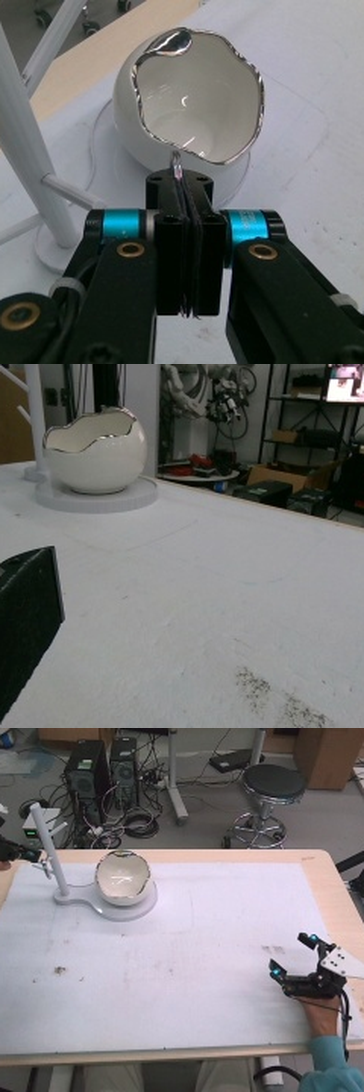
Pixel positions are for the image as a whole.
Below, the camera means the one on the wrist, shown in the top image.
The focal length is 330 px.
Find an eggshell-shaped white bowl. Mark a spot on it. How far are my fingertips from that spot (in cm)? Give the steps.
Where the fingertips would meet: at (172, 203), depth: about 11.4 cm
Eggshell-shaped white bowl: at (197, 99), depth: about 33.7 cm
Ahead = object depth - fingertip depth = 33.7 - 11.4 = 22.3 cm
Right of the fingertips: about 4.5 cm
Down from the fingertips: about -9.2 cm
Straight-line distance = sqrt(ahead^2 + right^2 + down^2) = sqrt(22.3^2 + 4.5^2 + (-9.2)^2) = 24.5 cm
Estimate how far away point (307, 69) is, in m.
0.432
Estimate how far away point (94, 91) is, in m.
0.384
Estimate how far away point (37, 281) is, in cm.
28.0
